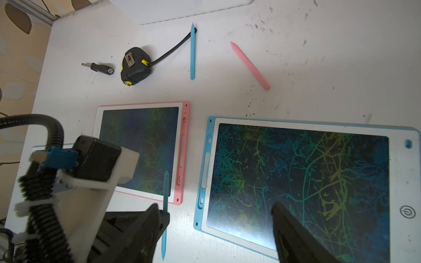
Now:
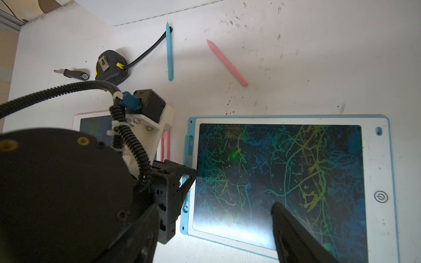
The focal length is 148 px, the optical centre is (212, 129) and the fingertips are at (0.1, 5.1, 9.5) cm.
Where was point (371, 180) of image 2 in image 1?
[397, 193]
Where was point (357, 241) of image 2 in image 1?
[379, 255]
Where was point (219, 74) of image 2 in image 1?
[241, 76]
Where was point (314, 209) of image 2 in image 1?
[333, 218]
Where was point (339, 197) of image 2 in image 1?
[362, 208]
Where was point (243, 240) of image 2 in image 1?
[257, 242]
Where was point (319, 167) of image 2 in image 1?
[341, 175]
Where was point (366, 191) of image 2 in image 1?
[391, 205]
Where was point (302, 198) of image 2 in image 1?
[321, 206]
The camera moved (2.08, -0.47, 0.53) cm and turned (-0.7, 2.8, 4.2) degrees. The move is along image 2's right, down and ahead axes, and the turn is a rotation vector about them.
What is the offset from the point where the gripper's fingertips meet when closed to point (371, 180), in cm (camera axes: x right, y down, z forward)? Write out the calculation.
In image 1: (397, 193)
Lens distortion: small
With the camera's turn undone = (397, 193) rotated by (0.7, -2.8, -4.2) degrees = (383, 175)
Shift in x = 383 - 371 = 12 px
Pixels from centre = 383 - 212 = 171 px
Depth = (focal length × move right - pixels from centre × move ahead) / shift = (148 × 2.08 - 171 × 0.53) / 12 = (307.84 - 90.63) / 12 = 217.21 / 12 = 18.1 cm
Right of the camera ≈ 19.6 cm
Down from the camera ≈ 5.8 cm
Offset = (right, down, depth) - fingertips = (19.6, 5.8, 18.1) - (0.1, 5.1, 9.5) = (19.5, 0.7, 8.6) cm
Would the fingertips close on that exact spot? no
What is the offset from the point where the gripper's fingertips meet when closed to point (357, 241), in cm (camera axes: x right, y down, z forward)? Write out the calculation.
In image 1: (379, 255)
Lens distortion: small
With the camera's turn undone = (379, 255) rotated by (0.7, -2.8, -4.2) degrees = (370, 234)
Shift in x = 370 - 357 = 13 px
Pixels from centre = 370 - 212 = 158 px
Depth = (focal length × move right - pixels from centre × move ahead) / shift = (148 × 2.08 - 158 × 0.53) / 13 = (307.84 - 83.74) / 13 = 224.1 / 13 = 17.2 cm
Right of the camera ≈ 17.0 cm
Down from the camera ≈ 12.2 cm
Offset = (right, down, depth) - fingertips = (17.0, 12.2, 17.2) - (0.1, 5.1, 9.5) = (16.9, 7.1, 7.7) cm
Would the fingertips close on that exact spot? no
